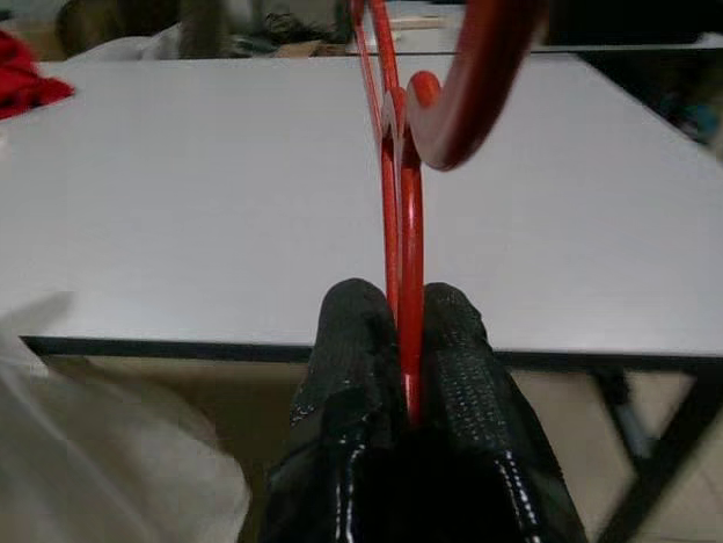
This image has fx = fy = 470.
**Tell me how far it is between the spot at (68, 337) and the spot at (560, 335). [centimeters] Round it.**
Looks like 29 cm.

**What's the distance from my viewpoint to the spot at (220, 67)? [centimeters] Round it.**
Estimated at 84 cm.

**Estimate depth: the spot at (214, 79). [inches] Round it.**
Roughly 31 in from the viewpoint.

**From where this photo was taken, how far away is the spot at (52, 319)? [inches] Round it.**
Depth: 12 in.

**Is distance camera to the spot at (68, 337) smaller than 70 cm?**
yep

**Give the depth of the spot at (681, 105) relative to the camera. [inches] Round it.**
Roughly 35 in from the viewpoint.

